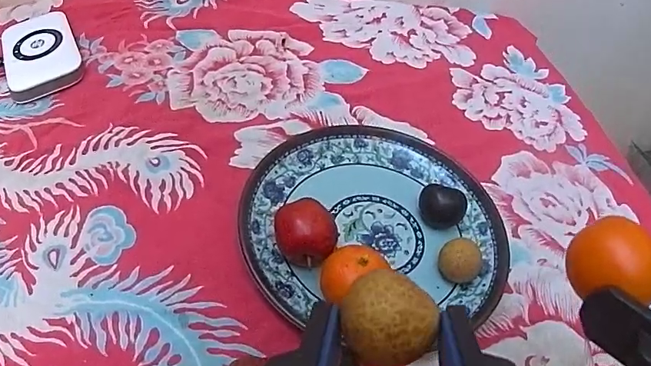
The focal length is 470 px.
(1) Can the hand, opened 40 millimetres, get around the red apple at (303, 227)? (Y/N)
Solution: Y.
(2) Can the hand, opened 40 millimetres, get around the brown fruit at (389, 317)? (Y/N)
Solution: Y.
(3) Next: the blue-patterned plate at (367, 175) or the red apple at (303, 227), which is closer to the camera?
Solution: The red apple.
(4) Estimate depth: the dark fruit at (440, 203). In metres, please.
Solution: 0.26 metres.
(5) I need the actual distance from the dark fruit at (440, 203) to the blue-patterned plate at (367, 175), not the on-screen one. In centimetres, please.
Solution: 5 centimetres.
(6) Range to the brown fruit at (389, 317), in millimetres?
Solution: 110 millimetres.
